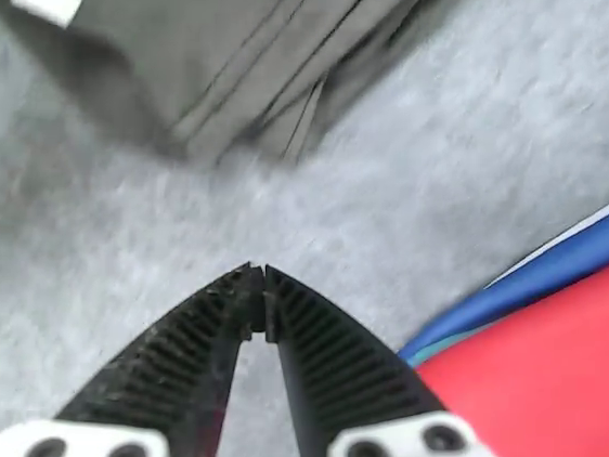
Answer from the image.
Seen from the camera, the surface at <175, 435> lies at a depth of 8.0 centimeters.
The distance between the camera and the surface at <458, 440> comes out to 7.9 centimeters.
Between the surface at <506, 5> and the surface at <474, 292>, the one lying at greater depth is the surface at <474, 292>.
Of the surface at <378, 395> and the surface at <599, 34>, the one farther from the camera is the surface at <599, 34>.
